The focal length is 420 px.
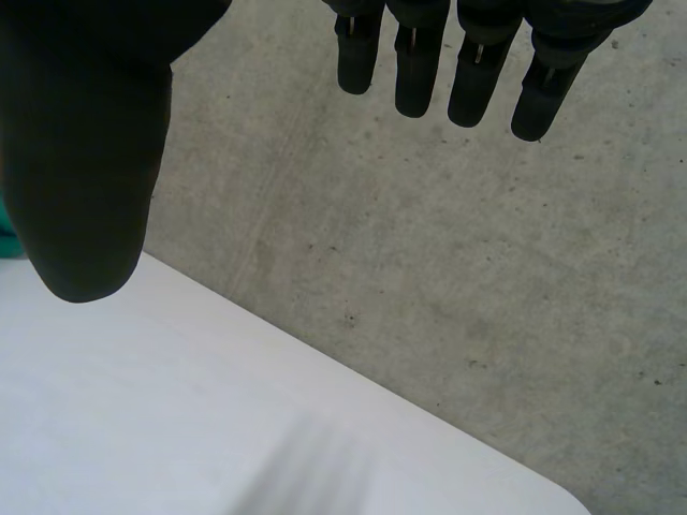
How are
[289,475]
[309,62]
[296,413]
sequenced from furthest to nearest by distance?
1. [309,62]
2. [296,413]
3. [289,475]

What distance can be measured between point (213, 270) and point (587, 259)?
59.9 cm

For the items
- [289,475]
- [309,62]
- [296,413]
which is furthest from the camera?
[309,62]

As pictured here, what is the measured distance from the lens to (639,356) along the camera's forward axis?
59.7cm

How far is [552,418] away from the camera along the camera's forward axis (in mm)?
635

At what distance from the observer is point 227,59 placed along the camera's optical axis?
2.301 feet

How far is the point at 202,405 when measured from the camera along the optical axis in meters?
0.449

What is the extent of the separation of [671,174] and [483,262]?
0.270 meters

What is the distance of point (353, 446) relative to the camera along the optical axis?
502 millimetres

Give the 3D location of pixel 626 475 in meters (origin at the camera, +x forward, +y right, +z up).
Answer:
(0.617, 0.422, -0.327)

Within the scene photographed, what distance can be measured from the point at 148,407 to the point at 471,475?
416mm

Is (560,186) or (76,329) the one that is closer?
(76,329)

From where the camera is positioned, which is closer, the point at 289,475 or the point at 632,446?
the point at 289,475

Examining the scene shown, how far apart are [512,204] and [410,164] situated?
16.1cm

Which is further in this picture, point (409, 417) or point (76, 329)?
point (409, 417)

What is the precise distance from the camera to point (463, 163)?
0.629m

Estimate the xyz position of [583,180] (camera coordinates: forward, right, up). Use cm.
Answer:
(59.1, 34.3, 10.3)

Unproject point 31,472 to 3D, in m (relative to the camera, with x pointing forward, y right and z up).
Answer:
(0.305, -0.224, -0.159)

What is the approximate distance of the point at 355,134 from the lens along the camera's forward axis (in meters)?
0.663

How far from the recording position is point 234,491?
0.365 m

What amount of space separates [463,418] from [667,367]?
295mm

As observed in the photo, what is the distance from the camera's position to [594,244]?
59.7 centimetres

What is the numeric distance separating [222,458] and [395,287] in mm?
370
